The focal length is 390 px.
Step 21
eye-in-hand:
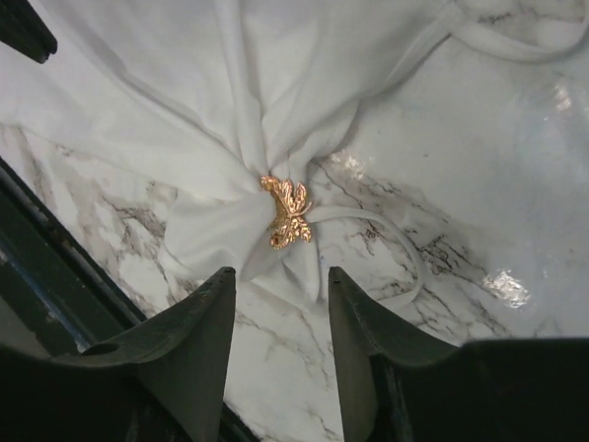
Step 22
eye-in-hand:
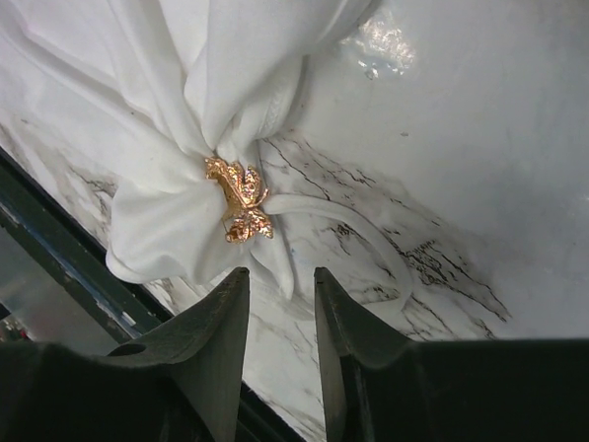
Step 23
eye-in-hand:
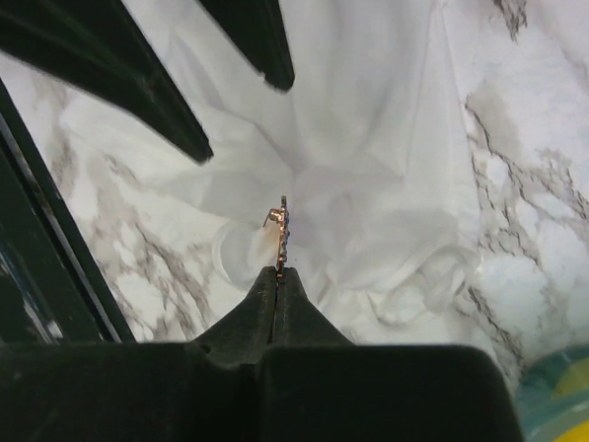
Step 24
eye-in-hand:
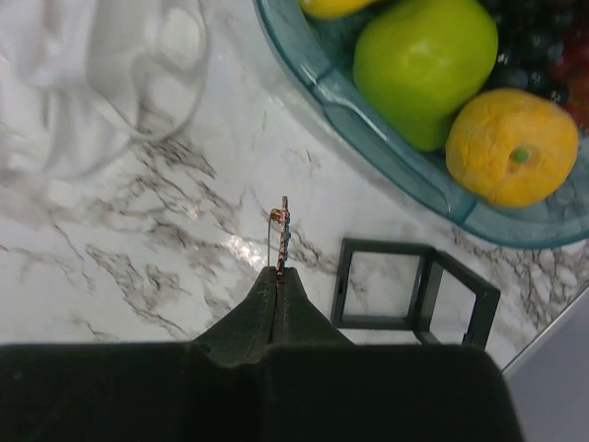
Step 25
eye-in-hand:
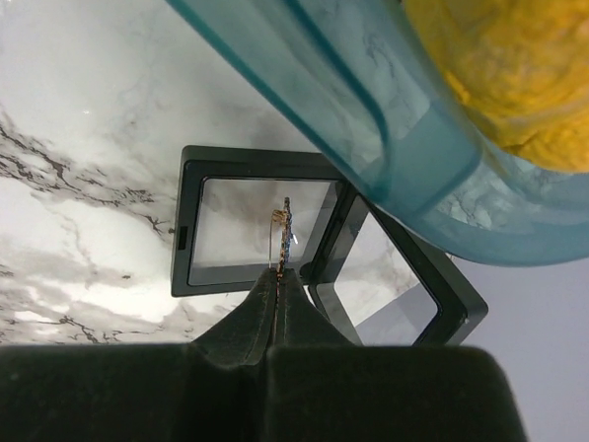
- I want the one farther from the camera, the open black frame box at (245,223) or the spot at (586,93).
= open black frame box at (245,223)
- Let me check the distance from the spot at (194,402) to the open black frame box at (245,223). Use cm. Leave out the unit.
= 12.8
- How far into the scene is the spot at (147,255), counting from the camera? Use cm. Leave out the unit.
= 15.9
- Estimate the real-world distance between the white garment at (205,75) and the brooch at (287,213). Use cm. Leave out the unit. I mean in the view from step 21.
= 9.0
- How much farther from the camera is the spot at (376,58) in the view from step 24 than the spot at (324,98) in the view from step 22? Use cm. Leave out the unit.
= 7.1
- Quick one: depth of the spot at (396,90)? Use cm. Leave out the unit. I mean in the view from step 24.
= 20.2
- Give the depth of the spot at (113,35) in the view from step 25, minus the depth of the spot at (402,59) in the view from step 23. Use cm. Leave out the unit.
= -15.1
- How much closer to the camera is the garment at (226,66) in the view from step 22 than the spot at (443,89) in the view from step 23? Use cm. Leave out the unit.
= 13.8
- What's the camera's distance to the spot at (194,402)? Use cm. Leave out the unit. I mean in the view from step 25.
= 3.7
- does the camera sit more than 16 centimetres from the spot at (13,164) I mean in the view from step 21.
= Yes
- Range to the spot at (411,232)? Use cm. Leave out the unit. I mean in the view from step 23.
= 28.3
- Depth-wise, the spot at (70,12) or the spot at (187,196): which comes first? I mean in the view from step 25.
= spot at (70,12)
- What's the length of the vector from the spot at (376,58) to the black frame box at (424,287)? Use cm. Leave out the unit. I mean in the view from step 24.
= 17.4
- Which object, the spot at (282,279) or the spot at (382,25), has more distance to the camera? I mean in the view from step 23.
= spot at (382,25)
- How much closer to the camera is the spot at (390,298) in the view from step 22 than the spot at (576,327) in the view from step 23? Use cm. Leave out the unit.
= 11.6
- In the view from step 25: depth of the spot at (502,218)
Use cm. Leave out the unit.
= 6.8
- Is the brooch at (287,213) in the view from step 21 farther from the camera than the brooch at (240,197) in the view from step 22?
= Yes
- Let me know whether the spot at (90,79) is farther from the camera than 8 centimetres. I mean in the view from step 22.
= Yes
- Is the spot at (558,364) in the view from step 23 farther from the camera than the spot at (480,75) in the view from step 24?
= Yes
